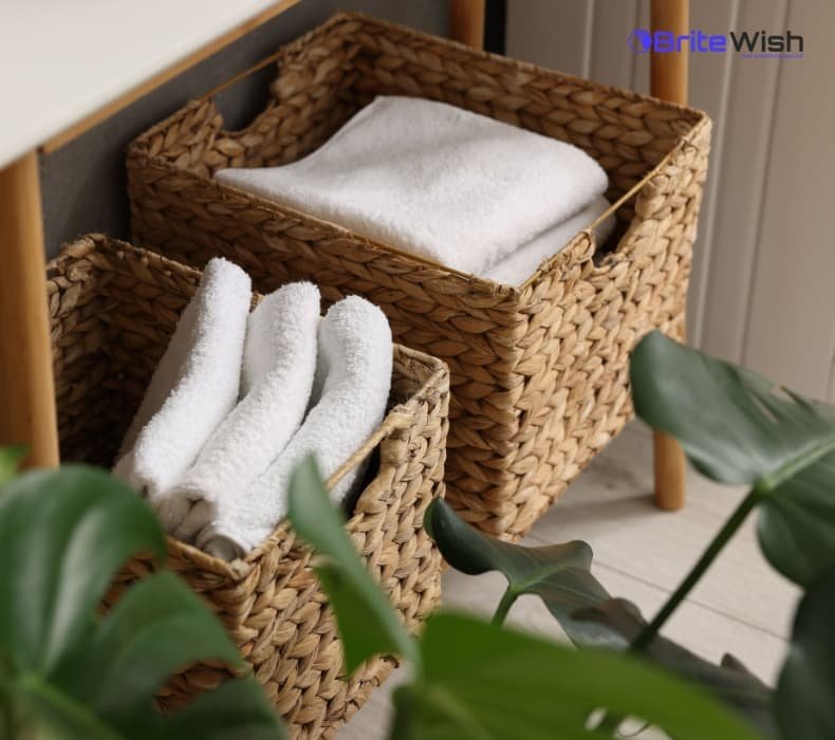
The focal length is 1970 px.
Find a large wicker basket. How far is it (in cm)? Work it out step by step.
Position in the image: (441, 310)
Edges: (191, 103), (678, 335)
Span in the image = √((678 − 191)² + (335 − 103)²) = 539 px
True span ≈ 38.9 cm
Depth = focal length × true span ÷ span in the image = 1970 × 38.9 ÷ 539 = 142.2 cm
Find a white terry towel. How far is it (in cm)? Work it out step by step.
Position in the image: (434, 182)
Edges: (219, 172), (602, 191)
Span in the image = √((602 − 219)² + (191 − 172)²) = 383 px
True span ≈ 28.2 cm
Depth = focal length × true span ÷ span in the image = 1970 × 28.2 ÷ 383 = 145.0 cm
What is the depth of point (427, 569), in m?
1.31
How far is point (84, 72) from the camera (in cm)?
100.6
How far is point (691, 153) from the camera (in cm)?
145.3
